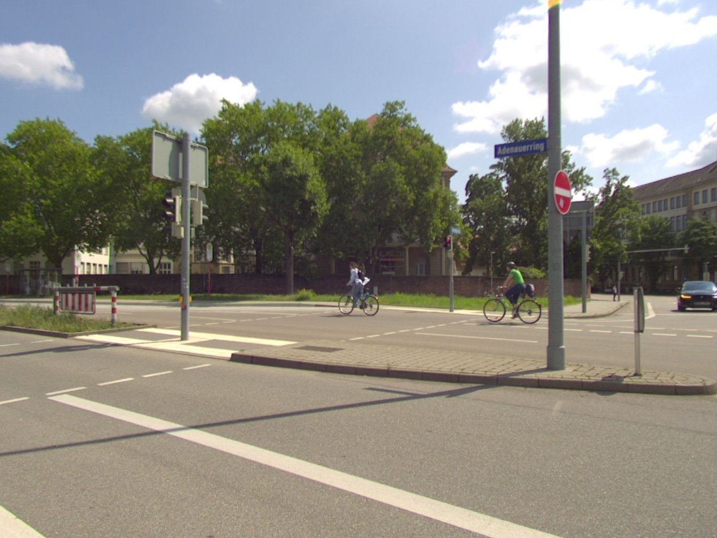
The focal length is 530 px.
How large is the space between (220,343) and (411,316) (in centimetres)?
971

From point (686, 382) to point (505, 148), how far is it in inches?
148

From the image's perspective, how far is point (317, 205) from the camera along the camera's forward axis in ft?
112

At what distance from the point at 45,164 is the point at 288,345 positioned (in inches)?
2052

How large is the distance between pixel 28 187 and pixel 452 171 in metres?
47.4

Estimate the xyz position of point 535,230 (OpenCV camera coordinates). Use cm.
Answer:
(2232, -463, 6871)

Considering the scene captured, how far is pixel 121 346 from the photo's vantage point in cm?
1125

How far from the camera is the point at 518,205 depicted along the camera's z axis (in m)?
72.4

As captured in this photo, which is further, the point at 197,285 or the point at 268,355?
the point at 197,285

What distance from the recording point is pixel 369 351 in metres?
9.45

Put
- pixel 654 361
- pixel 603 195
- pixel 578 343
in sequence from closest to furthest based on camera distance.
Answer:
pixel 654 361
pixel 578 343
pixel 603 195

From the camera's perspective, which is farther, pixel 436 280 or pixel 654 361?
pixel 436 280

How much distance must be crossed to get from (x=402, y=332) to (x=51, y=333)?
903cm

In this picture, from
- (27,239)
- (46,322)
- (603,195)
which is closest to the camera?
(46,322)

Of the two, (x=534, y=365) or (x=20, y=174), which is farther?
(x=20, y=174)

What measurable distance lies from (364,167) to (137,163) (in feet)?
82.0

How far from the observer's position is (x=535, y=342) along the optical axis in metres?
11.6

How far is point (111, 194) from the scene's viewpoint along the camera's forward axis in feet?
159

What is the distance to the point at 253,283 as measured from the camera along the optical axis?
53.1 m

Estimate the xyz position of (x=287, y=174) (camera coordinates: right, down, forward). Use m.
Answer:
(-4.36, -5.61, 32.37)

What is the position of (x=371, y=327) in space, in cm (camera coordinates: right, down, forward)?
(37, 164, 1534)

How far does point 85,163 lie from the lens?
54.3 m

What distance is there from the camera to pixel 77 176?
5472 centimetres
